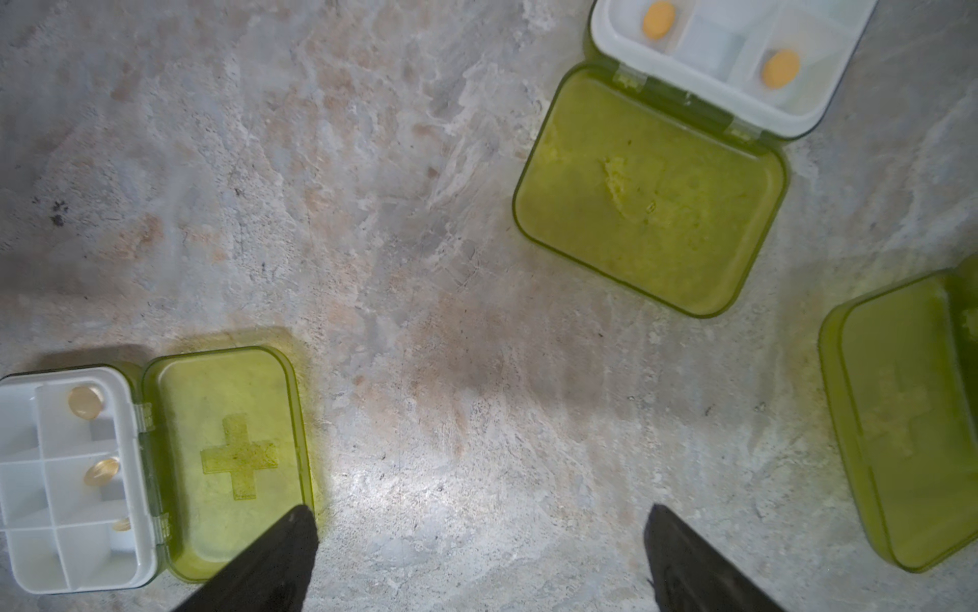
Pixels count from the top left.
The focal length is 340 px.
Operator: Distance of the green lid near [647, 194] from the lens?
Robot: about 14.9 centimeters
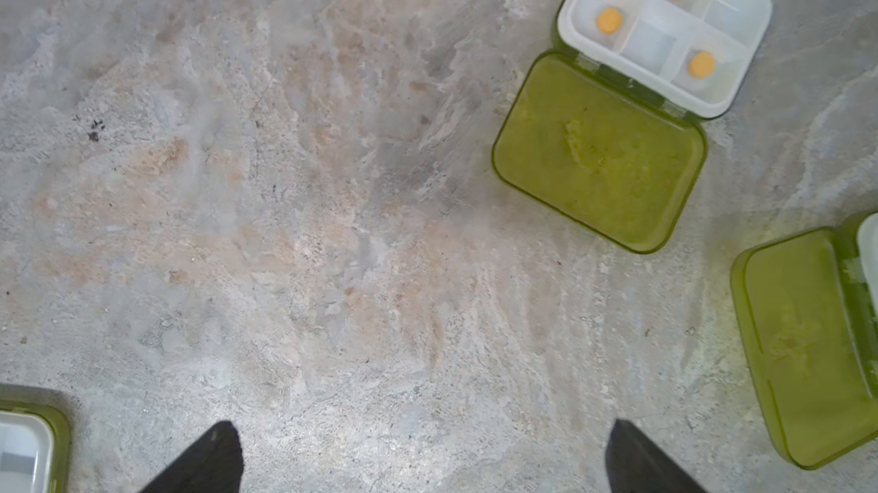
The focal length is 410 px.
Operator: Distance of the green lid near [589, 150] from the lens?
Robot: about 21.8 centimeters
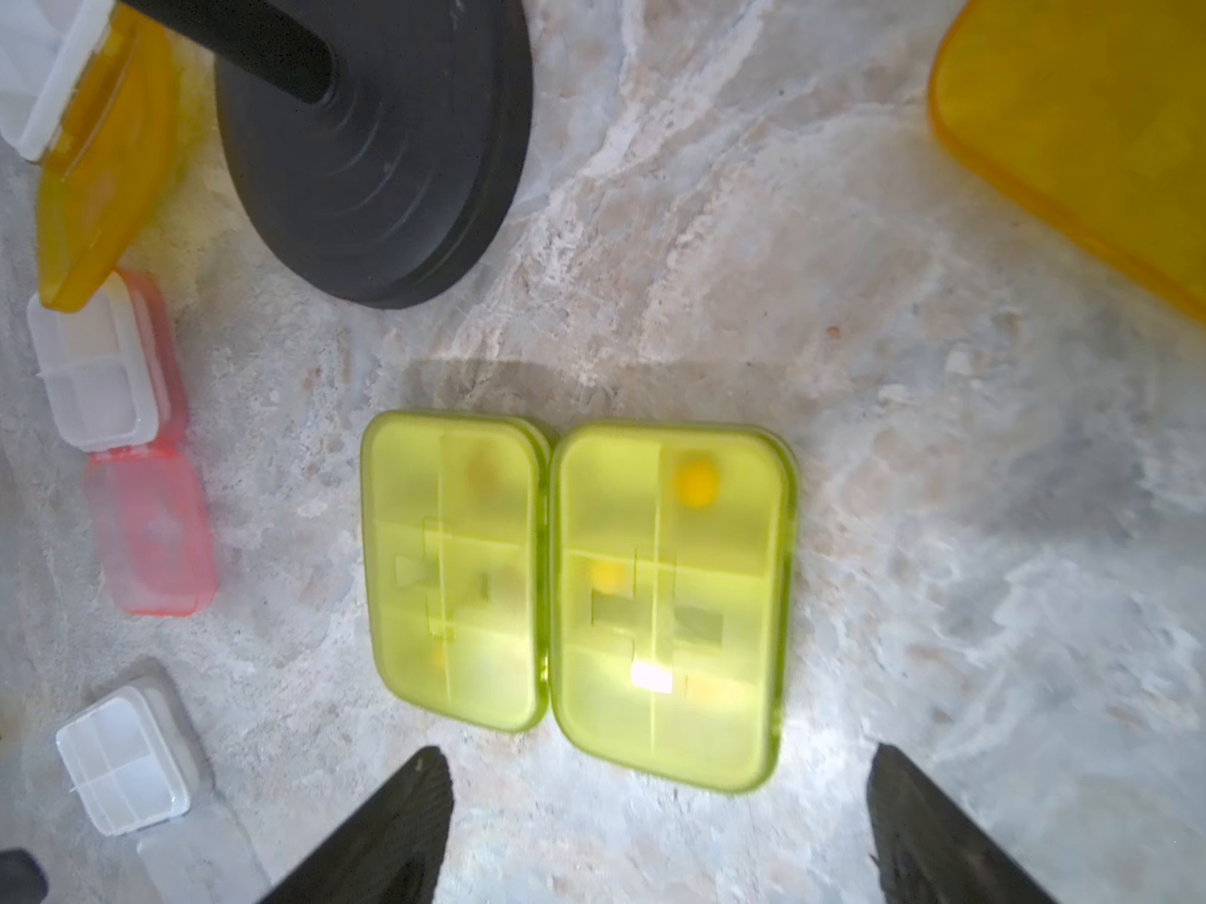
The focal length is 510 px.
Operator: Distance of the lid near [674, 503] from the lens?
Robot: about 13.8 centimeters
